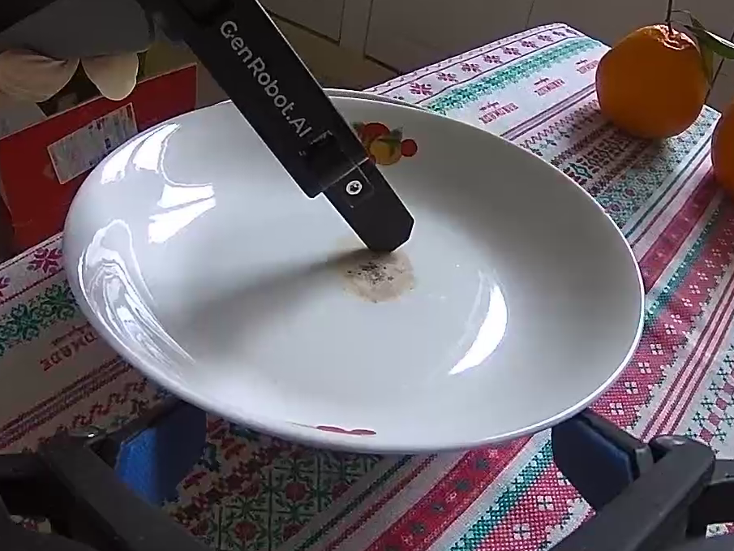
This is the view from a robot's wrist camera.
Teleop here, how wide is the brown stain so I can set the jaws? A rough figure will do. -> 2 cm
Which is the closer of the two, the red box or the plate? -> the plate
